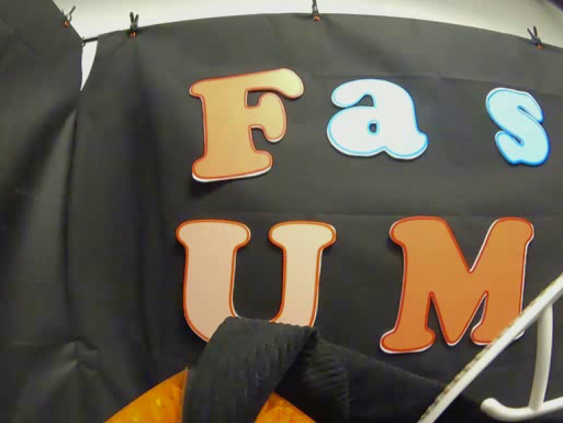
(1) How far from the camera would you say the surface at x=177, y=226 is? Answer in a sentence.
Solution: From where the picture was taken, the surface at x=177, y=226 is about 730 mm away.
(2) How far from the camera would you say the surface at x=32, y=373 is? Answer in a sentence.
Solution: From where the picture was taken, the surface at x=32, y=373 is about 525 mm away.
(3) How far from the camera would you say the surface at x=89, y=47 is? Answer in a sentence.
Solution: From where the picture was taken, the surface at x=89, y=47 is about 950 mm away.
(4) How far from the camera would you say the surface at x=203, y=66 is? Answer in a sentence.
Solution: From where the picture was taken, the surface at x=203, y=66 is about 847 mm away.
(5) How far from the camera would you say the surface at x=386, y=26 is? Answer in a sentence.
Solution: From where the picture was taken, the surface at x=386, y=26 is about 867 mm away.
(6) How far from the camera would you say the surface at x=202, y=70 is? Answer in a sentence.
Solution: From where the picture was taken, the surface at x=202, y=70 is about 841 mm away.
